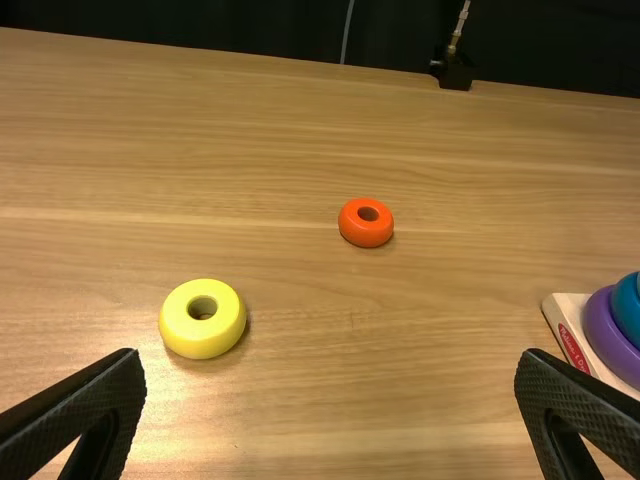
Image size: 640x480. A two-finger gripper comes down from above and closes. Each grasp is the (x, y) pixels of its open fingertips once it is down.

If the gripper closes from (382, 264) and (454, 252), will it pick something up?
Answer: No

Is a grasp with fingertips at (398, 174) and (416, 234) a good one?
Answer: No

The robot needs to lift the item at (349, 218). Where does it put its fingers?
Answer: [[325, 218], [403, 239]]

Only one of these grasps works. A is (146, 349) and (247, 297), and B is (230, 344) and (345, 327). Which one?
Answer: A

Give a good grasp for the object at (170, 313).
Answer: [[140, 338], [263, 315]]

